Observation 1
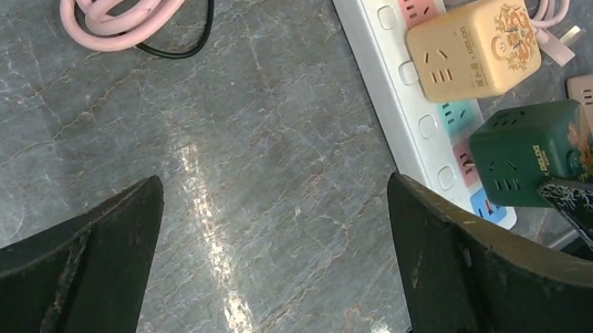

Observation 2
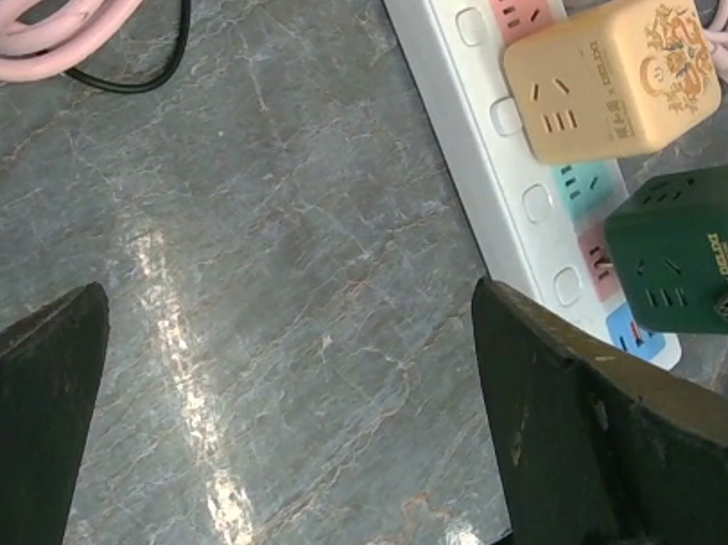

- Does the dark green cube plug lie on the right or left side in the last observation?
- Right
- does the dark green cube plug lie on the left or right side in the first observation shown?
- Right
